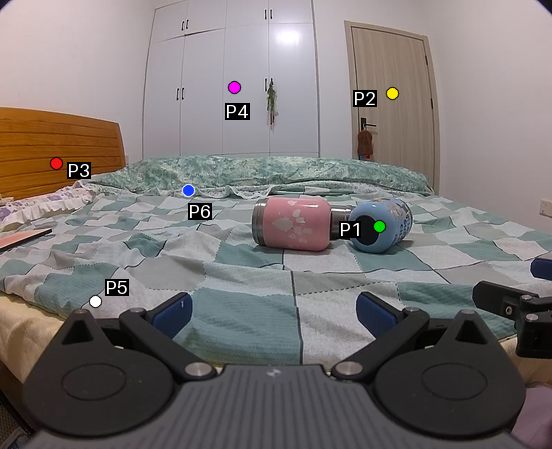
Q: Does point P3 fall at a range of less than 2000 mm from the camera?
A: Yep.
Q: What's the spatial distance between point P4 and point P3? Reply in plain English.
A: ~1623 mm
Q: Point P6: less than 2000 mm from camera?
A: Yep.
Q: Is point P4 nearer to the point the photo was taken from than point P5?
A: Nope.
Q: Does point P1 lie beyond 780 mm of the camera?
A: Nope.
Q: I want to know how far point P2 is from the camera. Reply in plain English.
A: About 1982 mm.
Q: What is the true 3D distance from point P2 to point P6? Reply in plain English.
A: Around 2051 mm.
